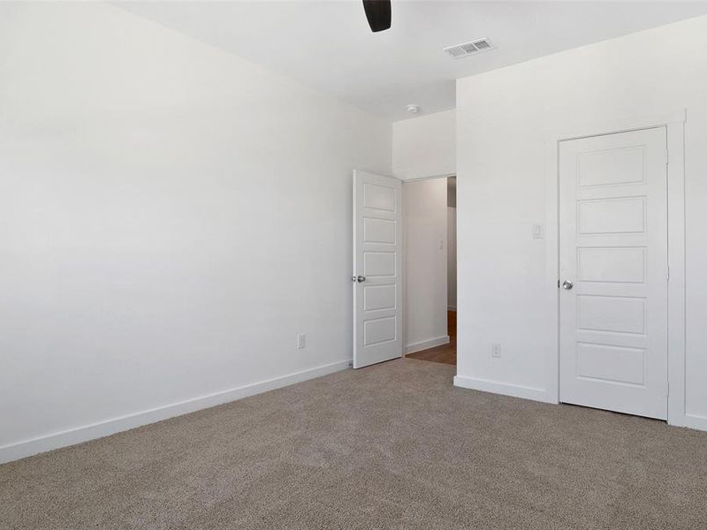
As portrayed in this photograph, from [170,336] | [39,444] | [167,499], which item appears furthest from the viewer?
[170,336]

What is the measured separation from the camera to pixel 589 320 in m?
3.37

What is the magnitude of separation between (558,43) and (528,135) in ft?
2.24

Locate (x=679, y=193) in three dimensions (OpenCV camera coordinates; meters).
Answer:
(2.20, -0.48, 2.98)

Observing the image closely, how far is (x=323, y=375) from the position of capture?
4.37 meters

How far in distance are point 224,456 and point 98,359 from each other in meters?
1.06

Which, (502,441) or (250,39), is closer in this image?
(502,441)

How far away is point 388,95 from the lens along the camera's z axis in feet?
14.5

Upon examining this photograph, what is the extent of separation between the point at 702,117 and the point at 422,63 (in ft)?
6.62

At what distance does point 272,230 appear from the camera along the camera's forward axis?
156 inches

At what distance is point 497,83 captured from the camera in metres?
3.81

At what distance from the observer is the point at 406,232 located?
555 cm

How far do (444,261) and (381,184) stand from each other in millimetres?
1760

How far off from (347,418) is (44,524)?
1758 millimetres

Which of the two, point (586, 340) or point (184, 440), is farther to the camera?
point (586, 340)

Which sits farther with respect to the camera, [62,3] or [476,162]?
[476,162]

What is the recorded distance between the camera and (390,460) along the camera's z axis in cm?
249

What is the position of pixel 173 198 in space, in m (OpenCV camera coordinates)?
(-1.28, -0.48, 3.28)

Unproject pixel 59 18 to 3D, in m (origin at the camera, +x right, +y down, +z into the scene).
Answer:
(-1.74, -1.46, 2.75)

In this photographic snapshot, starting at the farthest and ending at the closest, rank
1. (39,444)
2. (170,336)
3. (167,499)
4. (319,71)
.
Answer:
(319,71) > (170,336) > (39,444) > (167,499)

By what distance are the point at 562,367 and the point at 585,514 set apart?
1.70m

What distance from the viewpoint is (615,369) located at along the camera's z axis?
10.6 ft

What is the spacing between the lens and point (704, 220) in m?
2.90
